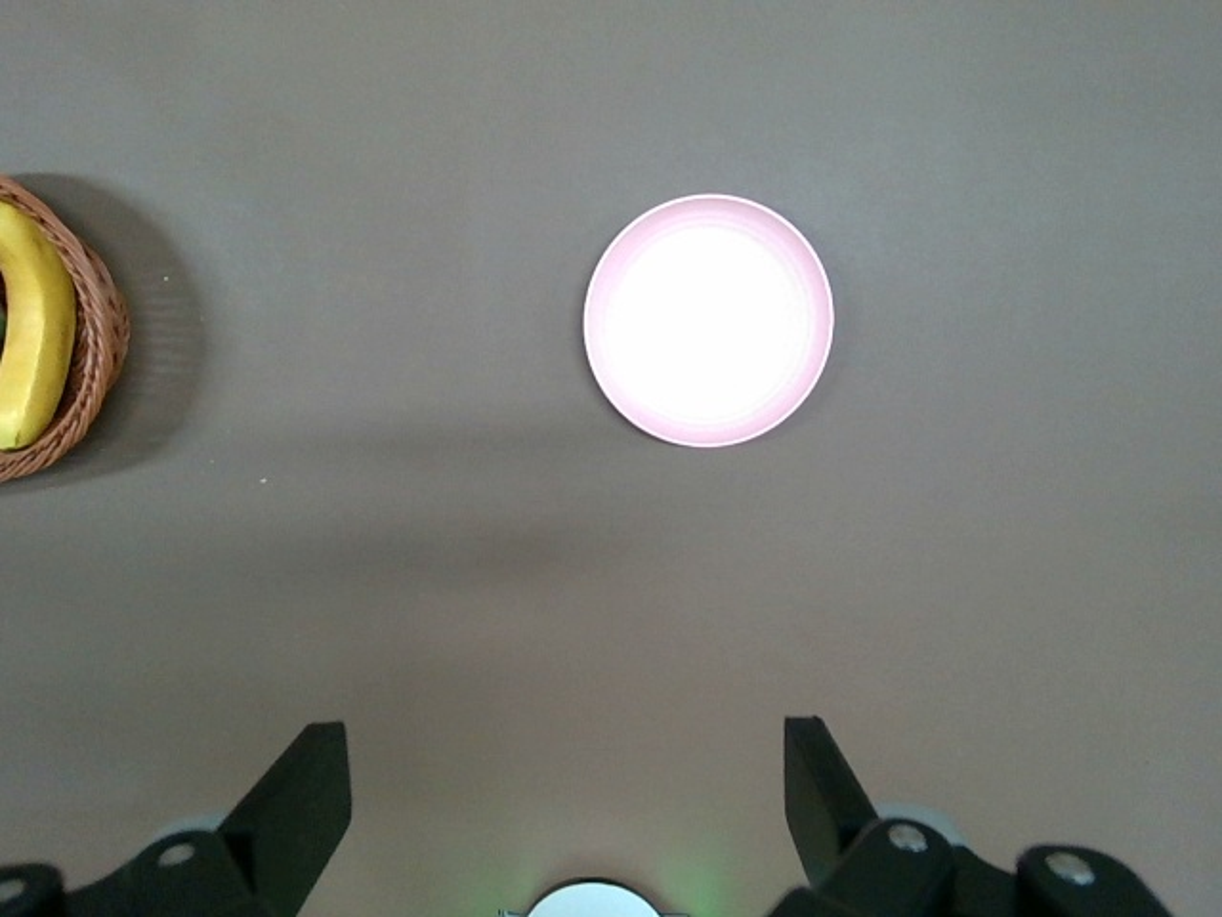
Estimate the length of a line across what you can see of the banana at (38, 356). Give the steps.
True size ≈ 15.6 cm
Edges: (38, 228), (38, 438)
Size in the image = 438 − 228 = 210 px
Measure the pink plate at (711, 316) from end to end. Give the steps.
True size ≈ 19.7 cm
Edges: (709, 195), (709, 446)
Size in the image = 446 − 195 = 251 px
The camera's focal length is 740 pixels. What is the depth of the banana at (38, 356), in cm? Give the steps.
Depth = focal length × true size ÷ size in the image = 740 × 15.6 ÷ 210 = 55.0 cm
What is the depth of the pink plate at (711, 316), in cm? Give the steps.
Depth = focal length × true size ÷ size in the image = 740 × 19.7 ÷ 251 = 58.1 cm
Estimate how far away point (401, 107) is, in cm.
57.8
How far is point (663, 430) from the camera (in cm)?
60.8
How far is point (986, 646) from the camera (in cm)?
64.8
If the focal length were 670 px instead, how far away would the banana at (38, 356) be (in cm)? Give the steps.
Depth = focal length × true size ÷ size in the image = 670 × 15.6 ÷ 210 = 49.8 cm
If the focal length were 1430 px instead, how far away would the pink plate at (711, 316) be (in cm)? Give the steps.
Depth = focal length × true size ÷ size in the image = 1430 × 19.7 ÷ 251 = 112.2 cm
